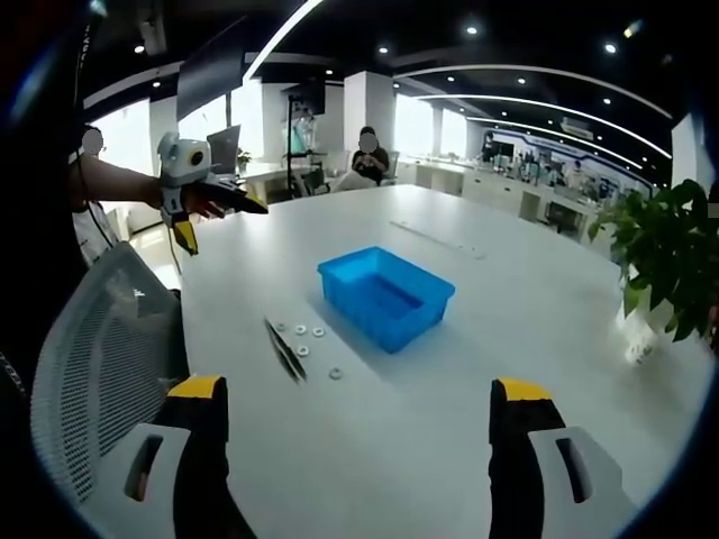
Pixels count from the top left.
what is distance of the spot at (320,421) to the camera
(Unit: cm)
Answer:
The camera is separated from the spot at (320,421) by 19.3 cm.
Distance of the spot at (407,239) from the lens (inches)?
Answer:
The z-distance from the camera to the spot at (407,239) is 22.8 in.
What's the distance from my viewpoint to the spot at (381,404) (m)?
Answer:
The spot at (381,404) lies at roughly 0.212 m from the camera.
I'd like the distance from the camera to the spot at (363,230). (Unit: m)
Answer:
Relative to the camera, the spot at (363,230) sits at a depth of 0.623 m.
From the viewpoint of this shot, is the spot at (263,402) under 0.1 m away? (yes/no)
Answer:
No
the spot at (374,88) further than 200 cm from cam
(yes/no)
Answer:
Yes
